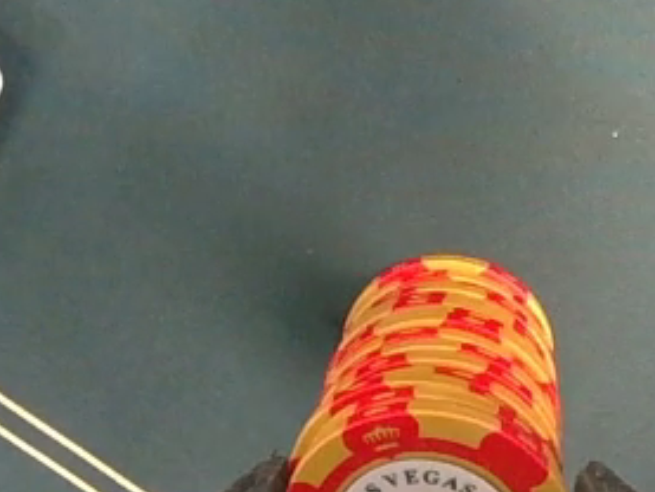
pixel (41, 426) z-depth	19.8 cm.
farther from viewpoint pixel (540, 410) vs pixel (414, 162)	Pixel (414, 162).
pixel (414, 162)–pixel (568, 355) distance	4.6 cm.
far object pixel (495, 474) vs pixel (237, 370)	Pixel (237, 370).
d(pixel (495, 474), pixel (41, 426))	11.4 cm.
